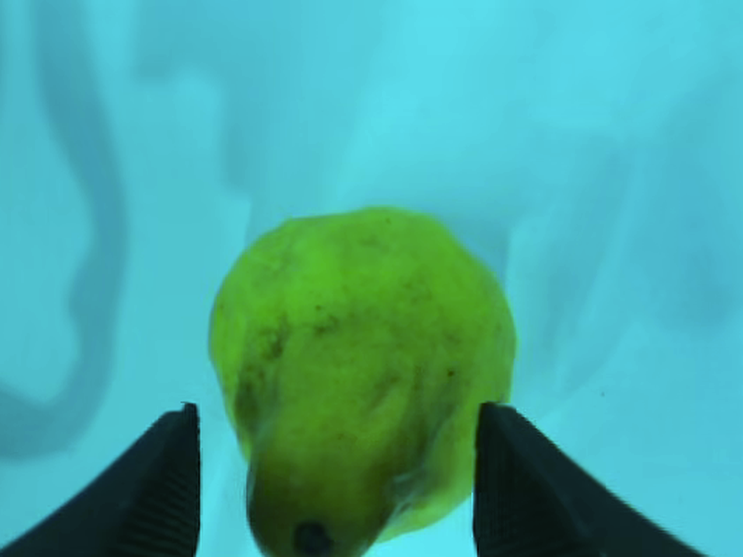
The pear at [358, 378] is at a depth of 117 mm.
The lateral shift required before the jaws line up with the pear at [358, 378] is 4 mm to the right.
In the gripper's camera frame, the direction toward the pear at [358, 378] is up.
